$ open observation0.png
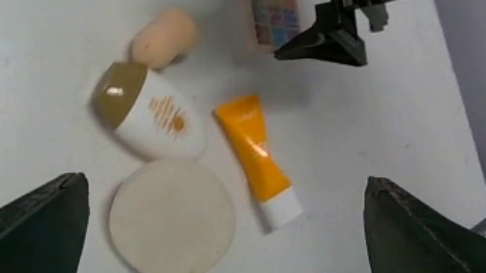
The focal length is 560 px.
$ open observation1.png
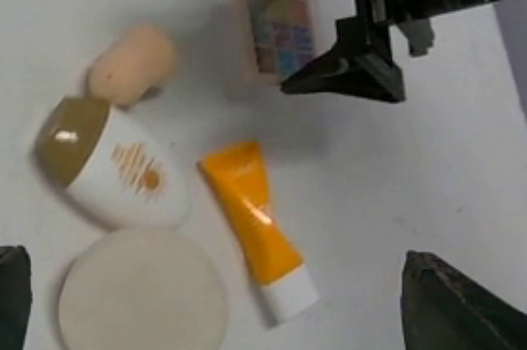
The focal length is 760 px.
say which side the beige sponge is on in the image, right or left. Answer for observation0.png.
Left.
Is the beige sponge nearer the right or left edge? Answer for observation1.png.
Left.
